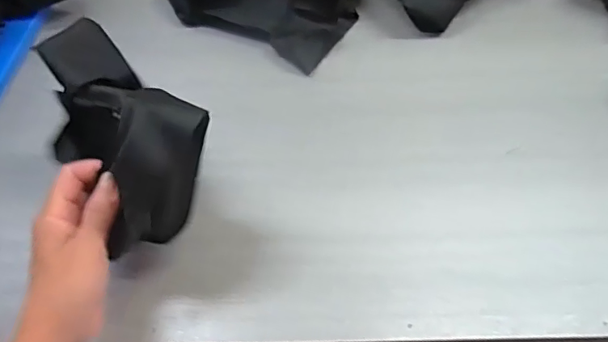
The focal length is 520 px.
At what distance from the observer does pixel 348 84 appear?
56.4 centimetres

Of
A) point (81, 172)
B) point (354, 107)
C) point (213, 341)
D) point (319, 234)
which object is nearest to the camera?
point (81, 172)

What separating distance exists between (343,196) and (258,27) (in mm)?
234

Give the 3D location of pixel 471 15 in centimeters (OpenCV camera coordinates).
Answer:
(19.6, -18.5, 62.5)

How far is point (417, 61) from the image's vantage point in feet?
1.903

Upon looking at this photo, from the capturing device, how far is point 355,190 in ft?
1.645

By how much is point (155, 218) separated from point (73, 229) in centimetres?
5.9

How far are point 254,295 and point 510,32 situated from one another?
1.330 ft

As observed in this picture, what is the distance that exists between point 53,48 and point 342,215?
289 mm

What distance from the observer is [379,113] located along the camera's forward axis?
0.542 m

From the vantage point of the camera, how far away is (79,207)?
376 millimetres

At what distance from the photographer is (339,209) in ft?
1.618

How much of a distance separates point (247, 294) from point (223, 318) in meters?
0.029

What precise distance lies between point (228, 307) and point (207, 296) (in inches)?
0.80

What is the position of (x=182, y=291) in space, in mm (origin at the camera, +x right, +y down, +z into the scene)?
(-105, 103, 436)

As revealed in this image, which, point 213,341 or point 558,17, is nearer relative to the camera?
point 213,341

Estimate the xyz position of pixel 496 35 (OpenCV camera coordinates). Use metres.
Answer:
(0.212, -0.152, 0.592)

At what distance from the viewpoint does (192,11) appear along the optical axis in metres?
0.598

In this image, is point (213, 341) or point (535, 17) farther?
point (535, 17)

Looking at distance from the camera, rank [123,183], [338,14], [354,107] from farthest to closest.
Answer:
[338,14], [354,107], [123,183]

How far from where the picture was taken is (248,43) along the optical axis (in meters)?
0.606

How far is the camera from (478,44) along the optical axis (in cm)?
58.6

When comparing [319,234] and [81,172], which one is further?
[319,234]
